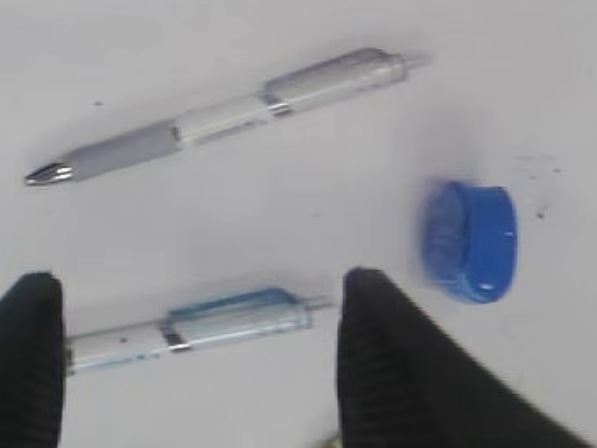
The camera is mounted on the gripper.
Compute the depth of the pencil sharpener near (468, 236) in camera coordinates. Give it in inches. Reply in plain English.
Roughly 11 inches from the viewpoint.
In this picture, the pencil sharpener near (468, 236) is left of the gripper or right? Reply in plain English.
Hmm, right.
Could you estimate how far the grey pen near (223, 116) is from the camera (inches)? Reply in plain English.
11 inches, roughly.
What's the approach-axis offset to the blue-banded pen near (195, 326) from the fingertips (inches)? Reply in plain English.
Around 6 inches forward.
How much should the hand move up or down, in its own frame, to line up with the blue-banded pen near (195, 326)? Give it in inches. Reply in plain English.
It's 4 inches down in the gripper's frame.
